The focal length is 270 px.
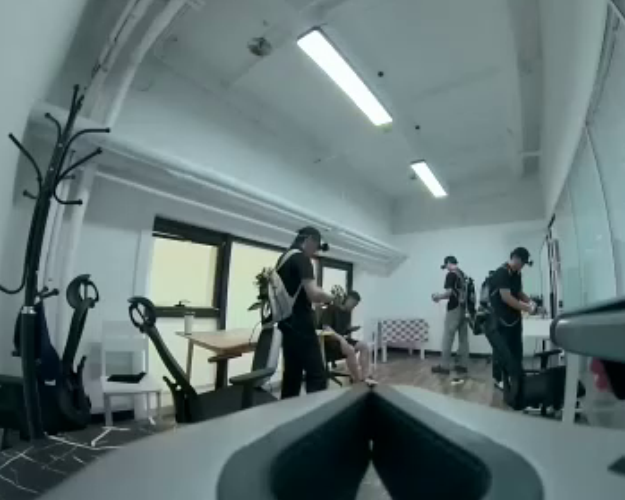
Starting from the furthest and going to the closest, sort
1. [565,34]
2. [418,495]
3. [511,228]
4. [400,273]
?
[400,273] → [511,228] → [565,34] → [418,495]

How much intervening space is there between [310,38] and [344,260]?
3691 millimetres

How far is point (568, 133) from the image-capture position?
5.384ft

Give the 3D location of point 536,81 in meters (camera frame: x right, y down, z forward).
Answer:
(2.369, -1.887, 2.021)

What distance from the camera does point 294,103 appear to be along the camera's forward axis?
297.8cm

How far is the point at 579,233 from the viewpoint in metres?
1.786

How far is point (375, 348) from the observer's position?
14.540 ft

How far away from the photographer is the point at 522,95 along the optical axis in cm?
227.9

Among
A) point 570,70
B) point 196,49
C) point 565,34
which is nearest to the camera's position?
point 565,34

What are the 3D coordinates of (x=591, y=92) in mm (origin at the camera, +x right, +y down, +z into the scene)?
(1698, -1016, 983)

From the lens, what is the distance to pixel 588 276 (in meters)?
1.578

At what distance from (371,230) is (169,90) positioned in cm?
376.7

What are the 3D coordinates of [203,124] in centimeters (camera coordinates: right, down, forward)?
(-111.3, -122.9, 251.9)

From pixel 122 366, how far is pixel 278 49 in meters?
3.052

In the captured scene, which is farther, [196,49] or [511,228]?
[511,228]

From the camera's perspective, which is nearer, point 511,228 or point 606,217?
point 606,217

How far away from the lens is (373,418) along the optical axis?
0.098 meters

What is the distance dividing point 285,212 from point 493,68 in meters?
2.694

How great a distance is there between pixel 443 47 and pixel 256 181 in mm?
2377

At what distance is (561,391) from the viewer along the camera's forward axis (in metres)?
1.167

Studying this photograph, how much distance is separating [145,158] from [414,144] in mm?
3120

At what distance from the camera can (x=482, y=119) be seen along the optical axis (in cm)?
282.8

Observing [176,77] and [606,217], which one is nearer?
[606,217]
